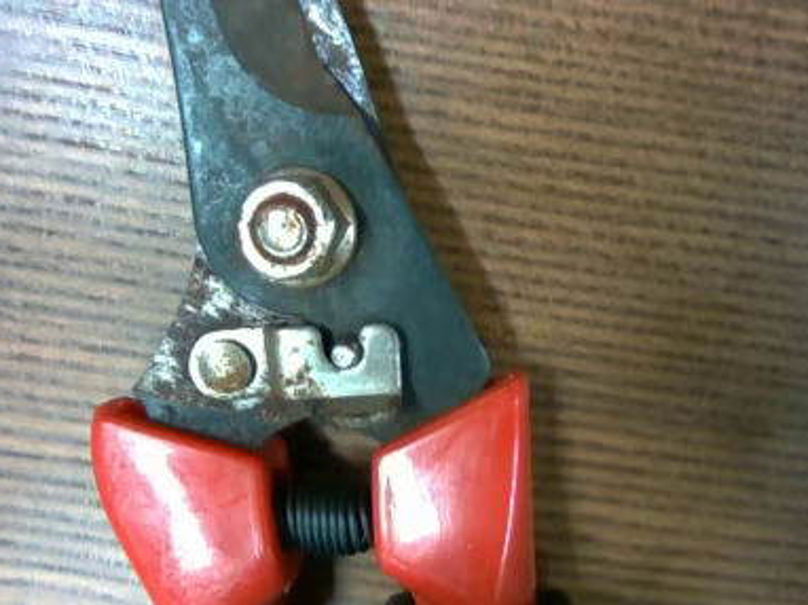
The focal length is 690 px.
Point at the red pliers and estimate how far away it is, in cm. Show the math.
Position in the image: (322, 339)
Endpoints: (99, 483), (484, 353)
Size in the image = sqrt((484 - 99)**2 + (483 - 353)**2) = 406 px
Actual size ~ 4.6 cm
Distance = focal length * actual size / size in the image = 690 * 4.6 / 406 = 7.8 cm
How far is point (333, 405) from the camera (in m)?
0.077
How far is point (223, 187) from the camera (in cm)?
7.3
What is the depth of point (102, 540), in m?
0.095
